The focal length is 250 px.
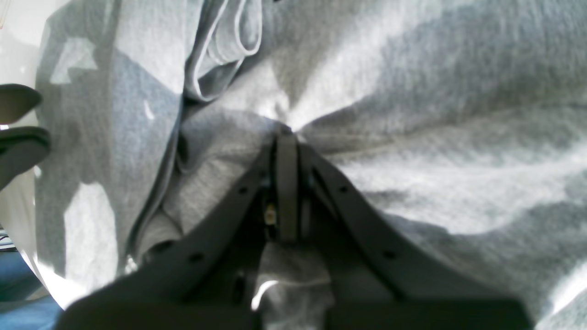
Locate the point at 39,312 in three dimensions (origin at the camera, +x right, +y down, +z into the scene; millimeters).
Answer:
(-807, 467, 776)

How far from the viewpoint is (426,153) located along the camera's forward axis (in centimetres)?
9.7

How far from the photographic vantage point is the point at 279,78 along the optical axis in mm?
116

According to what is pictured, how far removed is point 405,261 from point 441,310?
1.6 centimetres

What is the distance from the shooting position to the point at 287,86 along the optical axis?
0.375 ft

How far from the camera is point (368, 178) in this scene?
10.3 centimetres

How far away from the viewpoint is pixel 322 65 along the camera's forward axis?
10.5 centimetres

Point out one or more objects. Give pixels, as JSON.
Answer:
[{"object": "folded hem", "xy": [229, 51]}]

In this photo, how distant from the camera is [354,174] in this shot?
0.343ft

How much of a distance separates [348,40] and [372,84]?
20 millimetres

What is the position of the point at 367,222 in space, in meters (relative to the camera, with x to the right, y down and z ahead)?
(0.020, 0.016, 0.069)

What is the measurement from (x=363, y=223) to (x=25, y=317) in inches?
46.27

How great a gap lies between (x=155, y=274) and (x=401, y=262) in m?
0.05

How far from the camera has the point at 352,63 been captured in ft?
0.34

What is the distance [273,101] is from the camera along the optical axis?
0.12m
